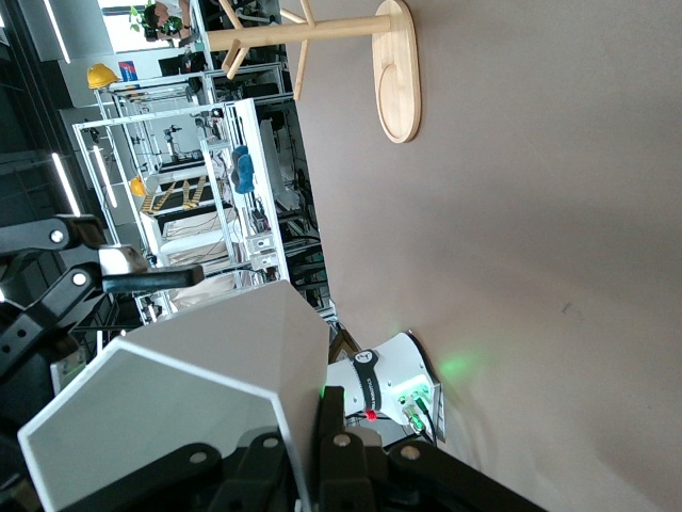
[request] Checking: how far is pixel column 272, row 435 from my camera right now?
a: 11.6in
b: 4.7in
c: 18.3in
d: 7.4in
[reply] b: 4.7in
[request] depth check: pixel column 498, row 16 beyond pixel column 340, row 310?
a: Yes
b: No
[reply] b: No
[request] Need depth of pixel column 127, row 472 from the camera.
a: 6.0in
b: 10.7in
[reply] a: 6.0in
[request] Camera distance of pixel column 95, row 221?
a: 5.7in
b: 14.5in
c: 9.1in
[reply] c: 9.1in
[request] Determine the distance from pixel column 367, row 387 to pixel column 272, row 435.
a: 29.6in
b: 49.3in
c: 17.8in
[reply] a: 29.6in
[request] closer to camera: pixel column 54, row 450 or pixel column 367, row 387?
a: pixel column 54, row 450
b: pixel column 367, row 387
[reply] a: pixel column 54, row 450
